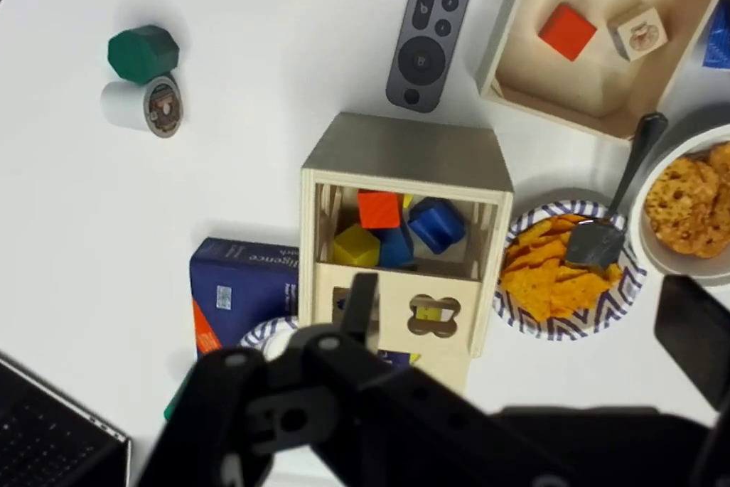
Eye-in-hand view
The breadth of the red block at (566,33) is about 3.5 centimetres.
The true length of the green block at (143,50), not its pixel size, is 5.3 centimetres.
The direct distance between the red block at (566,33) and the green block at (143,50) works out to 31.9 centimetres.
